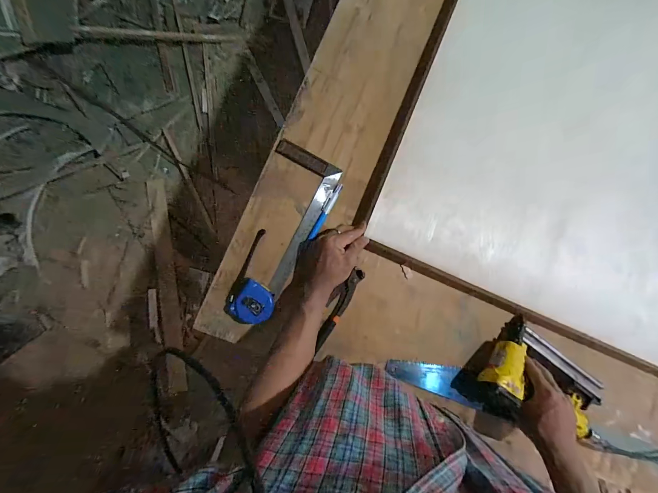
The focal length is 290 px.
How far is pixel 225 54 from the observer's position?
1338 millimetres

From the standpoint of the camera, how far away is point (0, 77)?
1114 mm

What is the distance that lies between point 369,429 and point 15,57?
157.4 centimetres

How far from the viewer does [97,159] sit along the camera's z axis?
118.8 centimetres

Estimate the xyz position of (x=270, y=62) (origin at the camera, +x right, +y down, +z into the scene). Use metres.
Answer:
(-0.278, -0.873, 1.388)

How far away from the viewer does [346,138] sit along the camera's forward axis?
1.867 ft

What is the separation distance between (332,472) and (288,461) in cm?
3.8

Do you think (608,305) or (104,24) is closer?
(608,305)

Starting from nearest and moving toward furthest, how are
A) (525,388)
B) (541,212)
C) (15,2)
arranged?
(525,388)
(541,212)
(15,2)

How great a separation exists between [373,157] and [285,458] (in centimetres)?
49.9

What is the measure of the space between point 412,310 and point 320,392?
29.0 cm

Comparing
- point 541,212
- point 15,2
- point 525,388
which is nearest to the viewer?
point 525,388

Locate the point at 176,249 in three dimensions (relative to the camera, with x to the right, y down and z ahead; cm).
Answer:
(-65.9, 1.2, 126.1)

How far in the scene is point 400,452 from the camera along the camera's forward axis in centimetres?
27.0

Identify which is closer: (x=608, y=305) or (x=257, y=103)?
(x=608, y=305)

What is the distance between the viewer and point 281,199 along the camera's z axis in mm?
548

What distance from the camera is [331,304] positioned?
0.535 metres

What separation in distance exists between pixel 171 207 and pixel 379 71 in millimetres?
1046

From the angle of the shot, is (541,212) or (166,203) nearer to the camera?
(541,212)

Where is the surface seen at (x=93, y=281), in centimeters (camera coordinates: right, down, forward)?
(-92.6, 13.7, 115.0)

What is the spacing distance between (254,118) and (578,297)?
1.381 meters

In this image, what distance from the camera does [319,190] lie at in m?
0.562

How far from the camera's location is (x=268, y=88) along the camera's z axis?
1.397 meters
